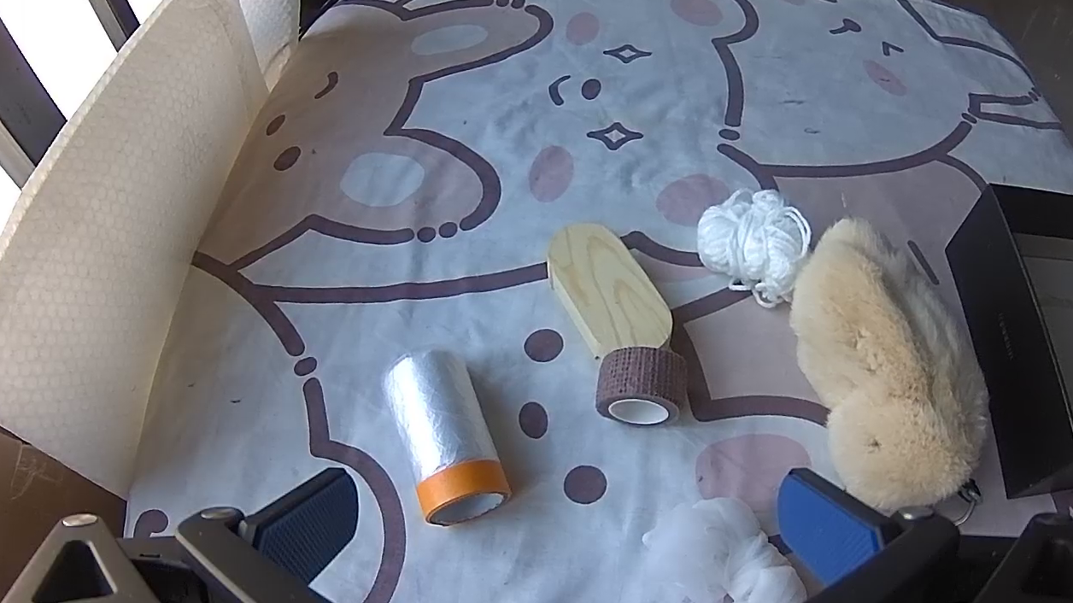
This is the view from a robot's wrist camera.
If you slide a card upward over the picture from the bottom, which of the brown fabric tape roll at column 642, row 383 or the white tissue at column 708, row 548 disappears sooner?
the white tissue

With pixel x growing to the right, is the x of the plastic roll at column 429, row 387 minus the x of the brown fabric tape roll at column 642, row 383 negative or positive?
negative

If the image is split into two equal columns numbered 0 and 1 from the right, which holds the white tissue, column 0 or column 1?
column 0

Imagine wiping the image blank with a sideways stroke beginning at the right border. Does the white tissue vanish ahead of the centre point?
yes

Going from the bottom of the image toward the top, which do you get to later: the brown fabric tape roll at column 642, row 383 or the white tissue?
the brown fabric tape roll

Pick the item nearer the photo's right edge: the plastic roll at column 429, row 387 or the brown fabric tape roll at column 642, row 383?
the brown fabric tape roll

